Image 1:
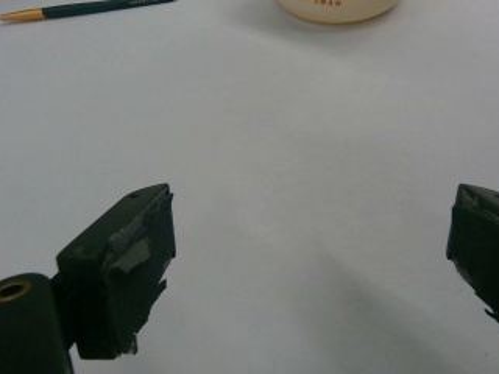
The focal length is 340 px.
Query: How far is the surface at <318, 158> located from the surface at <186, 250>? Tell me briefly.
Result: Just about 7.9 cm.
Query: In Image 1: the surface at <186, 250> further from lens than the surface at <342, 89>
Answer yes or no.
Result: No
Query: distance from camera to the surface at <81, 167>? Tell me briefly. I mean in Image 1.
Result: It's roughly 19.4 cm from the lens.
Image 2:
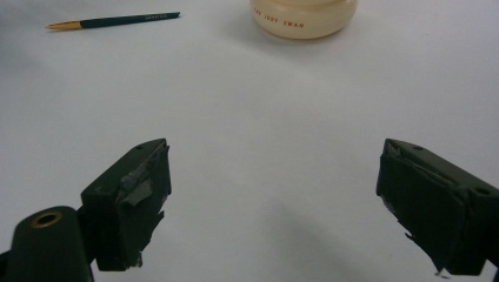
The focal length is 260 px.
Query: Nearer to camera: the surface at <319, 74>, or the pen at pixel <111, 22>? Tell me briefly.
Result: The surface at <319, 74> is closest.
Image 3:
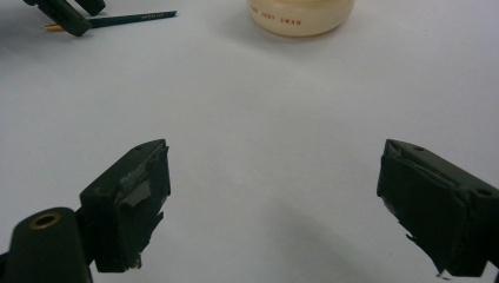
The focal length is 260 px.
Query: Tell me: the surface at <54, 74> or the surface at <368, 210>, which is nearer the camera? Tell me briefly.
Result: the surface at <368, 210>
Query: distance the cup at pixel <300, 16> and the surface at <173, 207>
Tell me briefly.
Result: About 18.0 cm, straight-line.
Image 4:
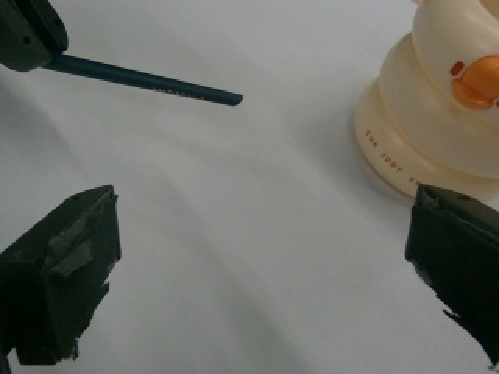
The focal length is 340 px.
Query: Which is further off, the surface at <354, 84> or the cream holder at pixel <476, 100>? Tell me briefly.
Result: My answer is the surface at <354, 84>.
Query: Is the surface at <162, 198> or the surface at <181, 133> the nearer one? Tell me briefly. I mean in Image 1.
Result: The surface at <162, 198> sits closer.
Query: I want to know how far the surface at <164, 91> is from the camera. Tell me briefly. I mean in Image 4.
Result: 13.8 cm or so.
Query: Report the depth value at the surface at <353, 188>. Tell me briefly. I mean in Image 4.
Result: 21.2 cm, roughly.
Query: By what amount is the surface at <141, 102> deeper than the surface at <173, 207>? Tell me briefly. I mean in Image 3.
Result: The surface at <141, 102> is farther by 5.2 cm.
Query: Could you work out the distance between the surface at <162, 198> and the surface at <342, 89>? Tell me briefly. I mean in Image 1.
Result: That's roughly 14.6 cm.
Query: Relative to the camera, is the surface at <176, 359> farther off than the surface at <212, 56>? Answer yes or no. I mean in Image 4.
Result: No
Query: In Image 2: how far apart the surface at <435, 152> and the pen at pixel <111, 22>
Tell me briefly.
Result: Around 32.6 cm.
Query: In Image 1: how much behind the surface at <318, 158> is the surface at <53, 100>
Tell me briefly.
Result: The surface at <53, 100> is farther by 5.7 cm.
